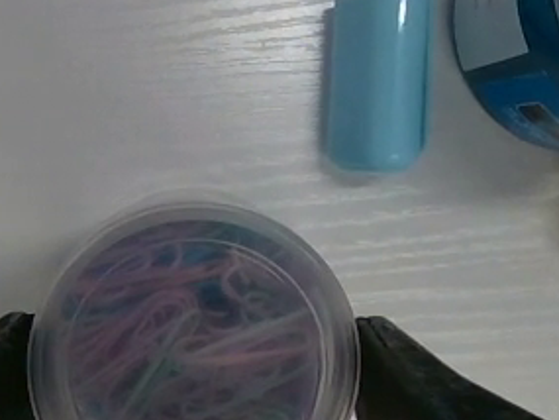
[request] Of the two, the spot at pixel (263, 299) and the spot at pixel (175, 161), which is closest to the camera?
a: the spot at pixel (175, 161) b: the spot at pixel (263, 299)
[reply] b
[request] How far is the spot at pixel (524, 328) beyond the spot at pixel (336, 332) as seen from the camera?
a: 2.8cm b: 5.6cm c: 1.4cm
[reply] b
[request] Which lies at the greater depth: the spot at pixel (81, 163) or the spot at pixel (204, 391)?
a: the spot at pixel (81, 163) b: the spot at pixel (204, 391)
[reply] a
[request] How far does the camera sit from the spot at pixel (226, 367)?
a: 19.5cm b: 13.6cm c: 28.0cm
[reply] b
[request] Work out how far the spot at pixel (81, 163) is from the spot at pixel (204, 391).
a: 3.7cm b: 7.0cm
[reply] b
